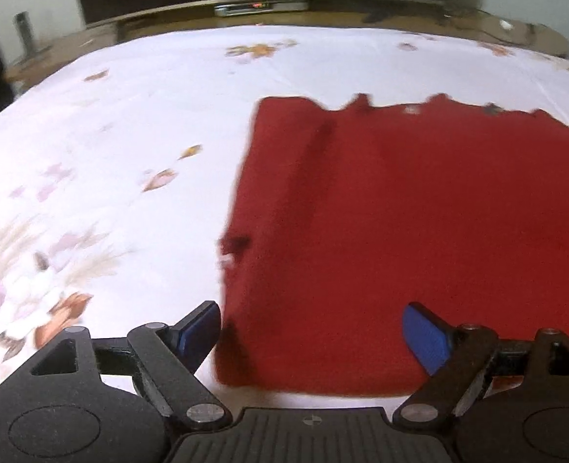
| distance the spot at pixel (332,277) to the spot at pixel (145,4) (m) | 1.184 |
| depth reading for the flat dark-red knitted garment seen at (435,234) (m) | 0.211 |
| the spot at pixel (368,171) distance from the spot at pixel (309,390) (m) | 0.152 |
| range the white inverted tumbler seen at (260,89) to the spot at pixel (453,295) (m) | Not in the image. |
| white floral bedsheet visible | True. |
